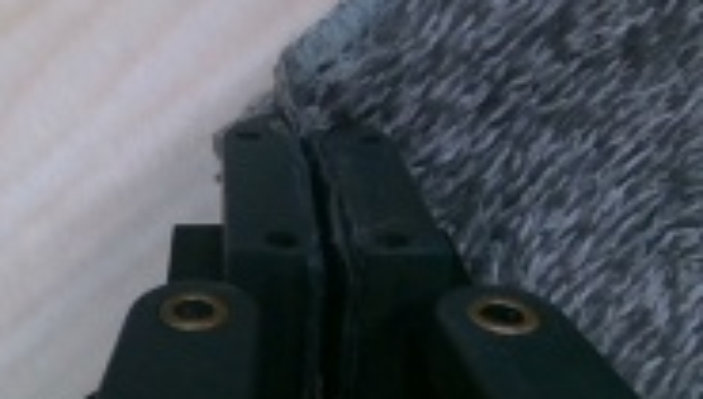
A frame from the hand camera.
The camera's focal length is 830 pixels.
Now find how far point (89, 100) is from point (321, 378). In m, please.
0.083 m
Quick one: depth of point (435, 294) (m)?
0.082 m
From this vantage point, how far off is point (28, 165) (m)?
0.141 m
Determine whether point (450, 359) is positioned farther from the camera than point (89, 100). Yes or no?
No
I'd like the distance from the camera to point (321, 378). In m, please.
0.089 m
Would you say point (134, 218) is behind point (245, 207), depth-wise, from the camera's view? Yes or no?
Yes
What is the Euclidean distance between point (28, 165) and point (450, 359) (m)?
0.097 m
